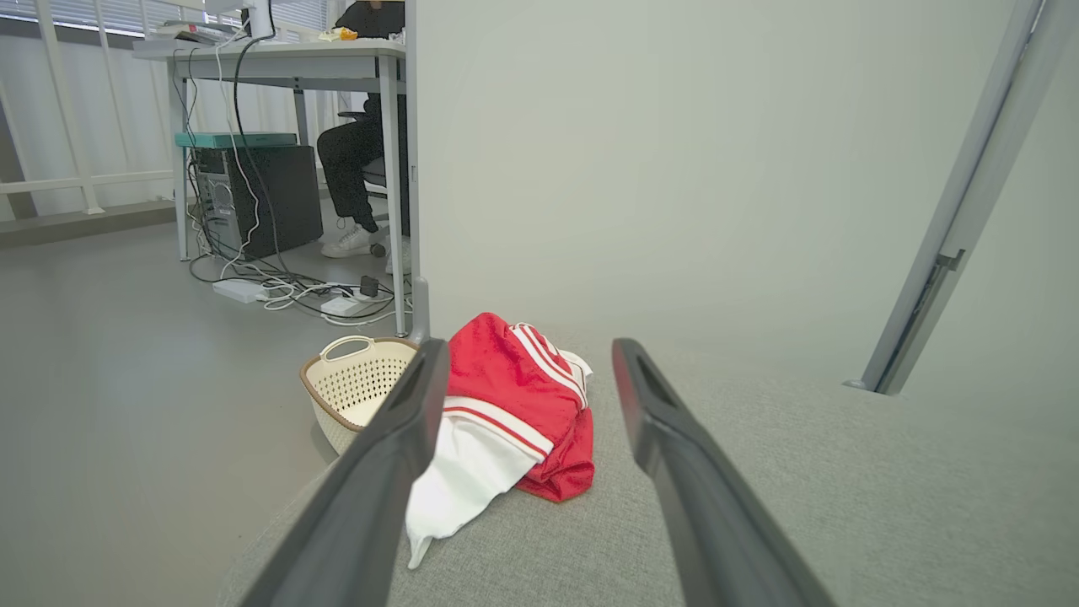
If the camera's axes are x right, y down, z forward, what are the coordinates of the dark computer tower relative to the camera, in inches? (-42.3, -25.7, 66.3)
